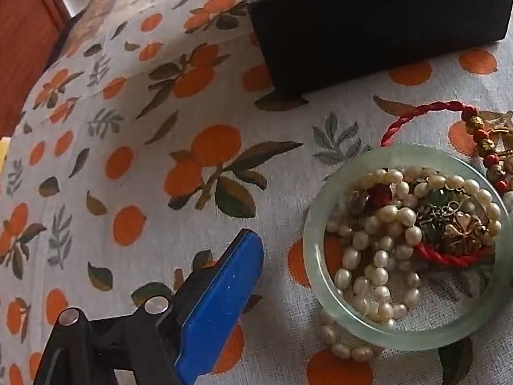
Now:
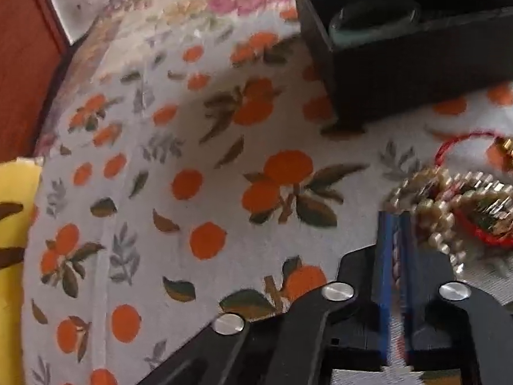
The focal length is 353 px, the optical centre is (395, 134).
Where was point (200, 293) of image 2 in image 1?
[117, 282]
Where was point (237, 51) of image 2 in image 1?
[192, 16]
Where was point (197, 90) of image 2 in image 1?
[147, 60]
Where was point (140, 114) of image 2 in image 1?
[93, 88]
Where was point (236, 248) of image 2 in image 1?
[153, 235]
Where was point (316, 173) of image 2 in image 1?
[243, 152]
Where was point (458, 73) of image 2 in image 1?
[420, 32]
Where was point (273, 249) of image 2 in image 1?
[187, 239]
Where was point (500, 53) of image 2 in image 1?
[475, 9]
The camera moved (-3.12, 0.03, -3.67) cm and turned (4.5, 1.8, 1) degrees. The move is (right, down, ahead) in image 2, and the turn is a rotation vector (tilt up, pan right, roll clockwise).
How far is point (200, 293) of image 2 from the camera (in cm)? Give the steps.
Same point in image 1: (117, 282)
Lens distortion: too large to triangulate
Estimated depth: about 13.4 cm
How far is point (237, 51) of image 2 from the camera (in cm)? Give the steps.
Same point in image 1: (192, 16)
Lens distortion: too large to triangulate
Estimated depth: about 25.9 cm
